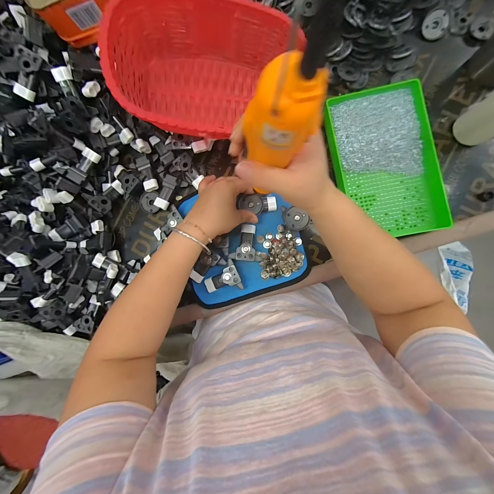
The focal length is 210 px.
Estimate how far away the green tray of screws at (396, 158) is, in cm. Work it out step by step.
Edges: (368, 89), (402, 237)
Actual span ≈ 25.1 cm
Span in the image = sqrt((402 - 368)^2 + (237 - 89)^2) = 152 px
Distance = focal length * actual span / span in the image = 210 * 25.1 / 152 = 34.7 cm
